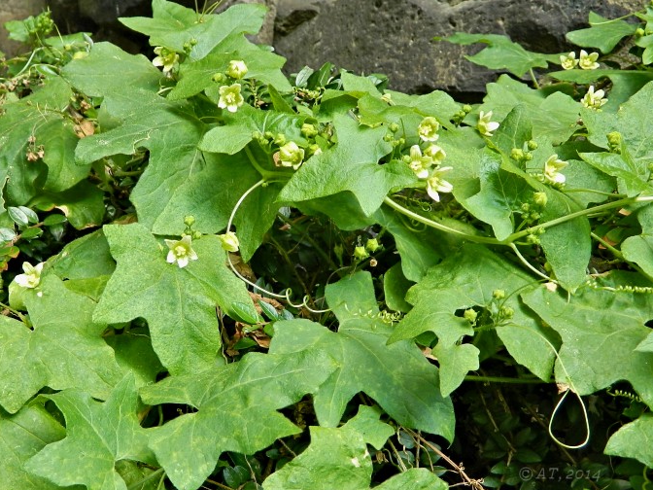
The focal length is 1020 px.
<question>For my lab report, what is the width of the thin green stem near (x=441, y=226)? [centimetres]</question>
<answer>Close to 0.3cm.</answer>
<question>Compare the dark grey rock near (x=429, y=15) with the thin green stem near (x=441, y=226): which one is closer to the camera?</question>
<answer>Going with the thin green stem.</answer>
